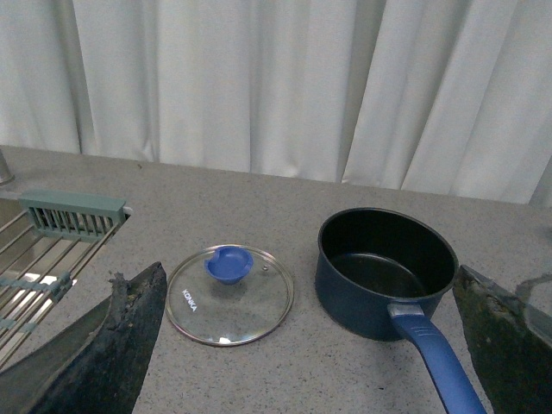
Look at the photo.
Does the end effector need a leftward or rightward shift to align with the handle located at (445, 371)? Confirmed: right.
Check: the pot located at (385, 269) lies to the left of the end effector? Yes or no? No
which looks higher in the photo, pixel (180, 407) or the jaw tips The jaw tips are higher in the photo.
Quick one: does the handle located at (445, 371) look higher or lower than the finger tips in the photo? The handle located at (445, 371) is lower in the photo.
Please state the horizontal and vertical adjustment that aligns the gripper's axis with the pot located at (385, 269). The in-plane displacement from the gripper axis to the pot located at (385, 269) amounts to 15.2 cm to the right and 25.8 cm down.
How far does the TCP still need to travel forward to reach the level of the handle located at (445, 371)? 9.2 cm or so.
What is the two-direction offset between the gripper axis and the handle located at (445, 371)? Shift 12.4 cm to the right and 17.7 cm down.
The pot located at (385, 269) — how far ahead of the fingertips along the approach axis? 31.6 cm more.
